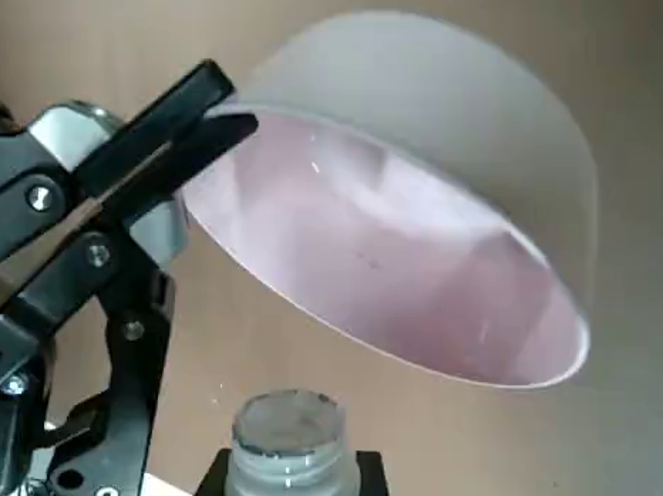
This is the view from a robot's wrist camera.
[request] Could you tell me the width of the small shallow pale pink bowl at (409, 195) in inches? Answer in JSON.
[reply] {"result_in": 3.9}
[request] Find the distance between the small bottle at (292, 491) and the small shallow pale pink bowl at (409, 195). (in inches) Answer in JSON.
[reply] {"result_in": 4.9}
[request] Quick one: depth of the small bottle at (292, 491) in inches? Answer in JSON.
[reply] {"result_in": 4.7}
